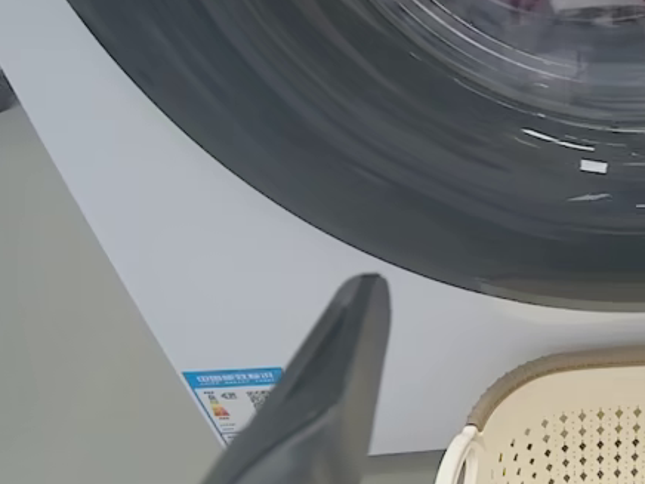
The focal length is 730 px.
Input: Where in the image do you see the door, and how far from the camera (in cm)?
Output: (x=163, y=17), 28 cm
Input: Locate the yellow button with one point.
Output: Not in the image
